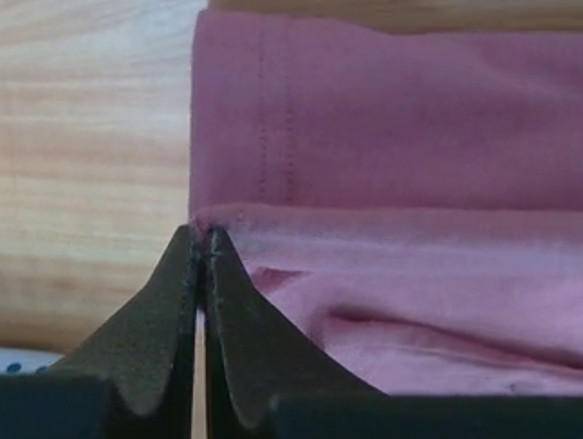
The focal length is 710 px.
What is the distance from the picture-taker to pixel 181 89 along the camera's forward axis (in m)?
0.195

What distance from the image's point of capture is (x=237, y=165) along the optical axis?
0.191 m

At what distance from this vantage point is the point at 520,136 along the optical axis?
0.634 ft

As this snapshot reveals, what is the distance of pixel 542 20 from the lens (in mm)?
179

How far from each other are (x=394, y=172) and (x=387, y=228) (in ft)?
0.051

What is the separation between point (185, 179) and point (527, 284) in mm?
111

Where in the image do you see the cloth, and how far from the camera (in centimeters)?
[484,183], 19.9 centimeters

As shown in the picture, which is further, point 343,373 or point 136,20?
point 136,20

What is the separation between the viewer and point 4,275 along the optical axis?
0.247 m

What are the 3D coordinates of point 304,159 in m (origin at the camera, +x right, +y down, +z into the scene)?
(0.003, -0.016, 0.192)

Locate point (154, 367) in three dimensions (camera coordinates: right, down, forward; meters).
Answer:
(-0.015, 0.016, 0.079)

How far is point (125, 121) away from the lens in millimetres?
202

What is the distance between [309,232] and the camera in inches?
7.36

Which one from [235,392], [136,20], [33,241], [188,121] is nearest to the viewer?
[235,392]

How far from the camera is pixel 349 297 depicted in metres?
0.237

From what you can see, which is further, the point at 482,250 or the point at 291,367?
the point at 482,250

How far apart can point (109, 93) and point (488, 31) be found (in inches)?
4.07

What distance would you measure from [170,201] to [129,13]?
0.211 ft
